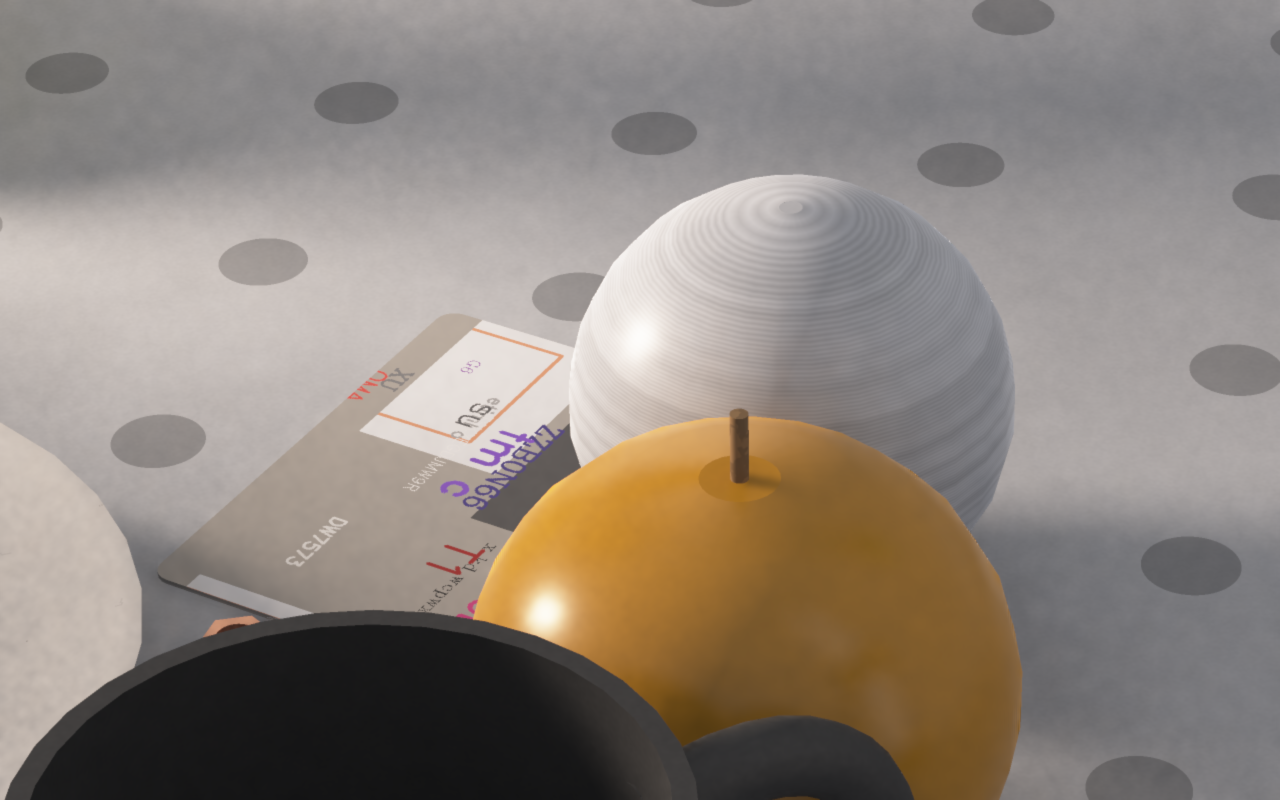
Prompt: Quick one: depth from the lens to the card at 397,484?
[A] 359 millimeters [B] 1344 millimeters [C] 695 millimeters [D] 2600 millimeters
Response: C

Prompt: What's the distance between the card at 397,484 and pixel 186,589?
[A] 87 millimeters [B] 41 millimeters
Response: B

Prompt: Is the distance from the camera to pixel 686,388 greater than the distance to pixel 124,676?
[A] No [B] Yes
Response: B

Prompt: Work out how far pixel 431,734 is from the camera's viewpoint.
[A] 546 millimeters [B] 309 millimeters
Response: A

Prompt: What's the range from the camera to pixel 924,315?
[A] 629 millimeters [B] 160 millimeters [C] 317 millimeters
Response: A

